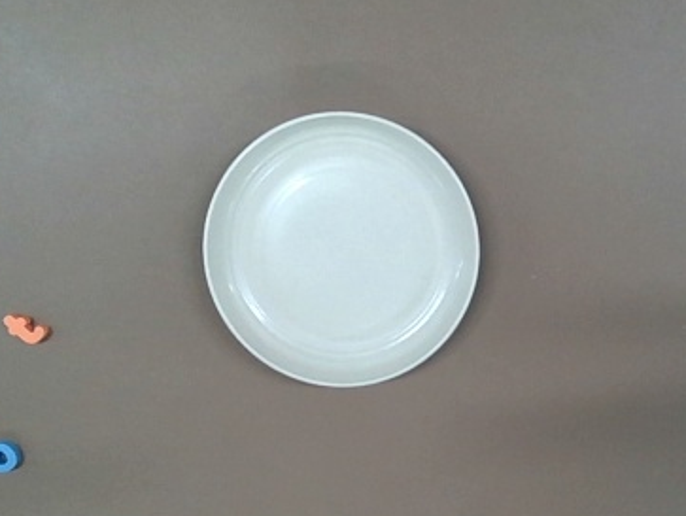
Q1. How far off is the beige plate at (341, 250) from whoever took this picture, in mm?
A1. 551mm

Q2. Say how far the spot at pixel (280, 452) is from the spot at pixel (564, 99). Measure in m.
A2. 0.345m

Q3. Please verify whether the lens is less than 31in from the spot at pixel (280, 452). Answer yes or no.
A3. yes

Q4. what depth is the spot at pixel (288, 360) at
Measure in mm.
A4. 552mm

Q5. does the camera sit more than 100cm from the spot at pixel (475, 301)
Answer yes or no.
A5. no

